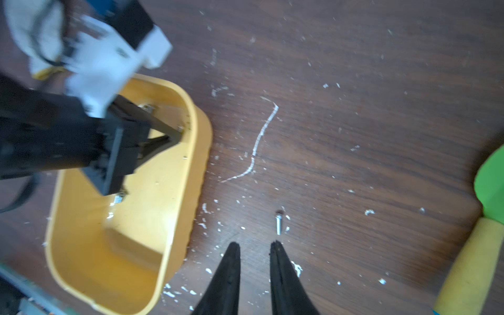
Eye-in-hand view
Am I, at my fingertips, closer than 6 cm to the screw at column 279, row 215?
No
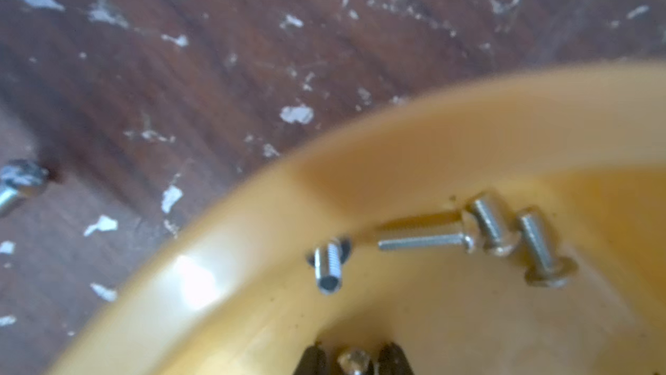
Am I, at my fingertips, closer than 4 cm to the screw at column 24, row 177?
No
